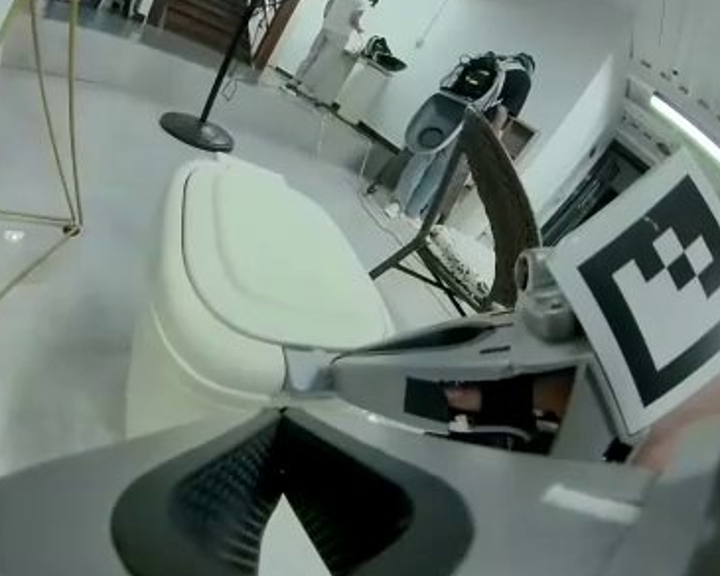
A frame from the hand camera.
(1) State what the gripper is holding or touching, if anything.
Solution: Nothing that can be seen.
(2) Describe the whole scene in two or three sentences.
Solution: A tilted view of an indoor room with a pale floor shows a cream-coloured, lidded container near the middle and a dark-framed chair behind it. Two people stand near the wall in the background, and a black pole with a round base stands at the upper left. Grey and black gripper parts fill the bottom, with a black-and-white square marker at the right.
(3) Tell me how far into the scene pixel (397, 62) sits, measured from the camera. Round it.
Solution: ~265 centimeters
(4) Which of the trash bin @ (186, 356) and pixel (184, 56) is the camera farther from?
Solution: pixel (184, 56)
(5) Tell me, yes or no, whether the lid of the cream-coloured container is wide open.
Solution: No, it looks closed.
